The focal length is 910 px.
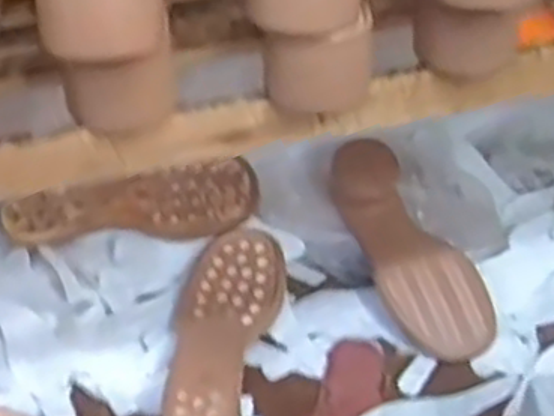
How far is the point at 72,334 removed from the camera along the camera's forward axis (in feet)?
2.697

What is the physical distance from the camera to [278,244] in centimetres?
88.0

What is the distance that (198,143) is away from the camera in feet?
1.824

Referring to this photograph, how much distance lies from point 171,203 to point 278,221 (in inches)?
4.16

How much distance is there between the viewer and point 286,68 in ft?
1.759

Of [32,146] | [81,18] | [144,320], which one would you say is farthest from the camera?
[144,320]

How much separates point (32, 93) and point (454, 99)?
10.60 inches

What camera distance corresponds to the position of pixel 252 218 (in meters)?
0.889

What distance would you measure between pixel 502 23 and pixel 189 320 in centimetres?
41.3

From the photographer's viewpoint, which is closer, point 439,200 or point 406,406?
point 406,406

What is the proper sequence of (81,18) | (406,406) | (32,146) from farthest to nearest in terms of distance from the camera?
1. (406,406)
2. (32,146)
3. (81,18)

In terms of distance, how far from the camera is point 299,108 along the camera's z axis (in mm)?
559

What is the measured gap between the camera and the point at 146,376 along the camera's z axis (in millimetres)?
792

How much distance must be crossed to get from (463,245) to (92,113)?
18.51 inches

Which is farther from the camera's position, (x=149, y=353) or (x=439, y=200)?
(x=439, y=200)

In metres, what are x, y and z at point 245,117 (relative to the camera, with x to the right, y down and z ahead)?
(-0.019, -0.054, 0.552)

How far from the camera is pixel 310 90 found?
54.8 cm

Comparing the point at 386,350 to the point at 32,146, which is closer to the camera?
the point at 32,146

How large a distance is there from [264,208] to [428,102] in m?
0.342

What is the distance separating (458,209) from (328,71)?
1.303 ft

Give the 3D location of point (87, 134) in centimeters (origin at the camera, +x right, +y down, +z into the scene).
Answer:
(-10.9, -4.2, 52.8)

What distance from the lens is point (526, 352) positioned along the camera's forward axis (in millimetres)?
803

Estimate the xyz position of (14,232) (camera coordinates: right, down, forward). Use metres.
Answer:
(-0.236, 0.022, 0.826)
